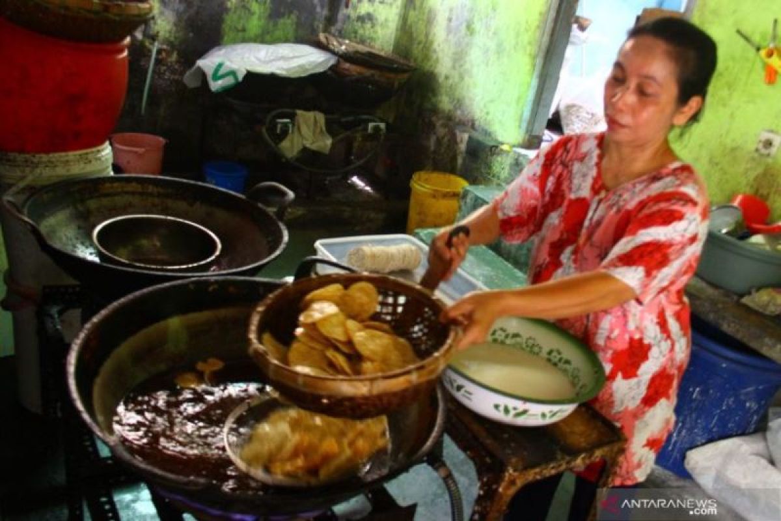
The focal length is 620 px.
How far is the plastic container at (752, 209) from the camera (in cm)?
317.6
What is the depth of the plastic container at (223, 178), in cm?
555.9
